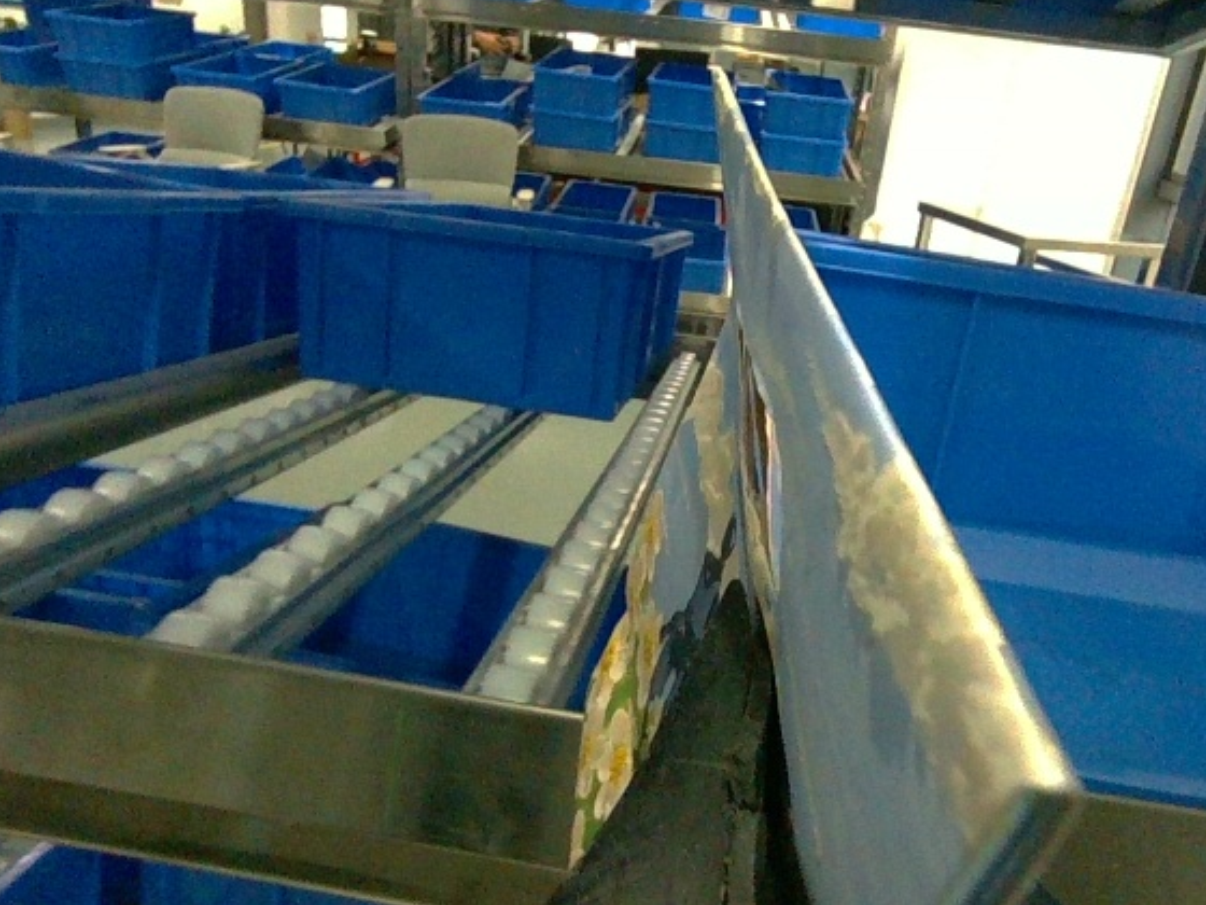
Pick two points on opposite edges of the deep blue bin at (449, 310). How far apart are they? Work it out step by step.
True span ≈ 32.0 cm
Endpoints: (301, 298), (642, 326)
Span in the image = √((642 − 301)² + (326 − 298)²) = 342 px
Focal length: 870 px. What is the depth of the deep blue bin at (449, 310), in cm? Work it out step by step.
Depth = focal length × true span ÷ span in the image = 870 × 32.0 ÷ 342 = 81.4 cm
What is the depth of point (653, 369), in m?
1.031
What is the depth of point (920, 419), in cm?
53.6
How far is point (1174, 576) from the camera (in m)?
0.527
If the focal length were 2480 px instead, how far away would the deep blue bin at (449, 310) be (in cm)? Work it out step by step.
Depth = focal length × true span ÷ span in the image = 2480 × 32.0 ÷ 342 = 232.0 cm
